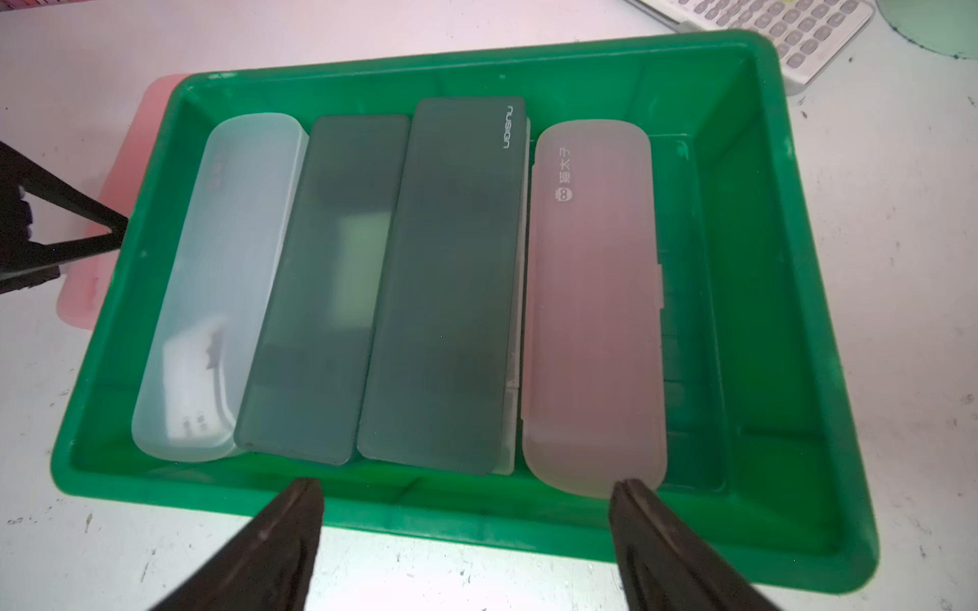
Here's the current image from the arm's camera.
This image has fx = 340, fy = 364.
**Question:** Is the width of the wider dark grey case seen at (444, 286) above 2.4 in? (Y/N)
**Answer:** Y.

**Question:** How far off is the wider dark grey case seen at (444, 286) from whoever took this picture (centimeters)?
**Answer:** Roughly 19.3 cm from the viewpoint.

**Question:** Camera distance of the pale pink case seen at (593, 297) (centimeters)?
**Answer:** Its depth is about 20.6 cm.

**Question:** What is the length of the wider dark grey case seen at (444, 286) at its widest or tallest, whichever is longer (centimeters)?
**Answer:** 20.9 cm or so.

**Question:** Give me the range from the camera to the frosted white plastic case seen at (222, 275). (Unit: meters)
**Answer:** Its depth is about 0.221 m.

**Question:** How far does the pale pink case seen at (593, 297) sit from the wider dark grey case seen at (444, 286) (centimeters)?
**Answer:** My estimate is 9.0 cm.

